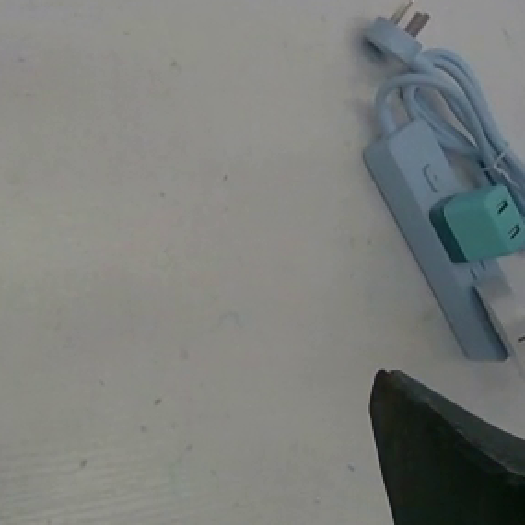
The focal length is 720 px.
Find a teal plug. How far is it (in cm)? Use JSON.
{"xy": [478, 223], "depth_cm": 43.8}
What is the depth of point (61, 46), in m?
0.373
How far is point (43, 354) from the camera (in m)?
0.350
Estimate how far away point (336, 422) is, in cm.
43.8
